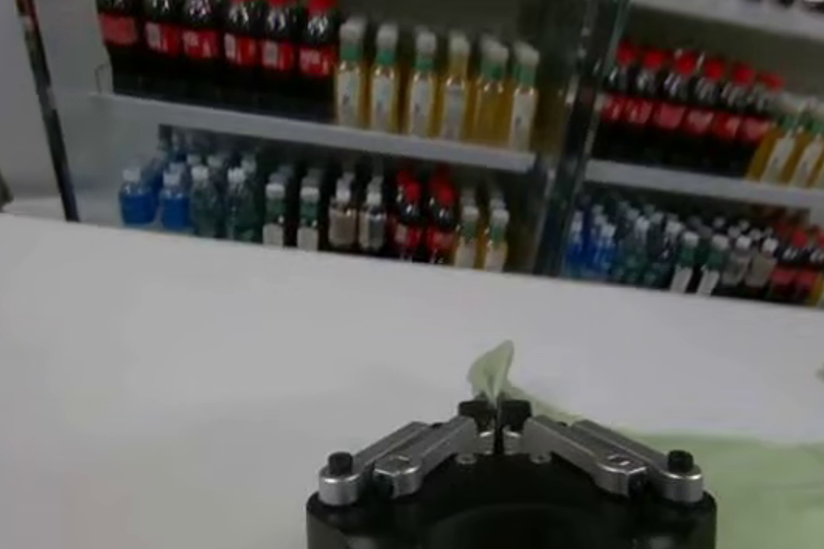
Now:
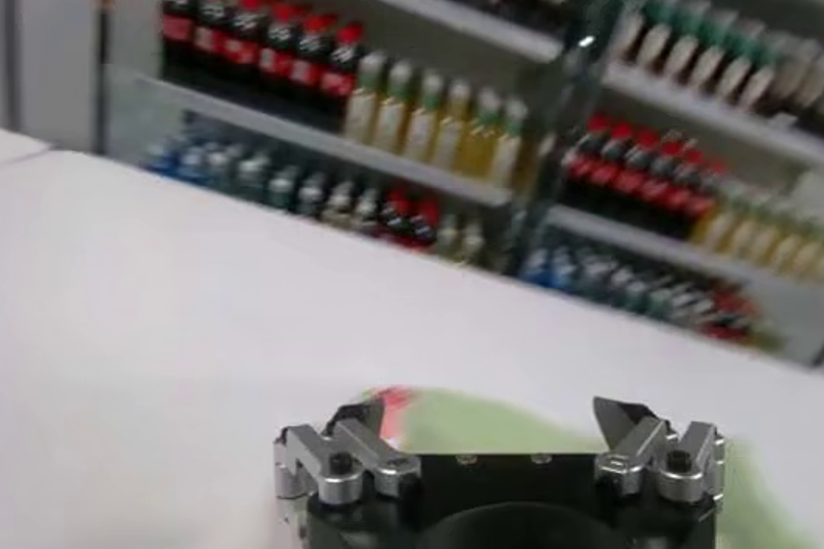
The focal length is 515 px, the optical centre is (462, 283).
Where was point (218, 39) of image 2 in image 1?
[170, 34]
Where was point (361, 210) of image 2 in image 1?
[368, 203]
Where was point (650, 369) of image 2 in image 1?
[806, 386]
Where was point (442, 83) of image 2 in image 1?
[436, 39]
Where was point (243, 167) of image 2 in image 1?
[230, 177]
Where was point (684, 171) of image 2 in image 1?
[734, 93]
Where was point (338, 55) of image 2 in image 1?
[312, 27]
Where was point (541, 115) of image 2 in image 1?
[559, 57]
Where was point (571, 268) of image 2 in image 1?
[612, 228]
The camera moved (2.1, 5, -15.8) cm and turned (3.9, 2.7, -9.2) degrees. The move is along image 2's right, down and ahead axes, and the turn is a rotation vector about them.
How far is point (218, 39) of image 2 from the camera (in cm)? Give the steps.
Match in image 1: (170, 34)
Lens distortion: small
Corrected for the turn = (170, 34) rotated by (-3.9, -2.7, 9.2) degrees = (189, 26)
Parallax in x = 189 - 218 = -29 px
Pixels from centre = 189 - 462 = -273 px
Depth = (focal length * move right - pixels from centre * move ahead) / parallax = (515 * 2.1 - (-273) * (-15.8)) / (-29) = (1081.5 - 4313.4) / (-29) = -3231.9 / (-29) = 111.4 cm
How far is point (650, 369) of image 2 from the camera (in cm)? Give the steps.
Match in image 1: (806, 386)
Lens distortion: small
Corrected for the turn = (806, 386) rotated by (-3.9, -2.7, 9.2) degrees = (755, 471)
Parallax in x = 755 - 650 = 105 px
Pixels from centre = 755 - 462 = 293 px
Depth = (focal length * move right - pixels from centre * move ahead) / parallax = (515 * 2.1 - 293 * (-15.8)) / 105 = (1081.5 - (-4629.4)) / 105 = 5710.9 / 105 = 54.4 cm
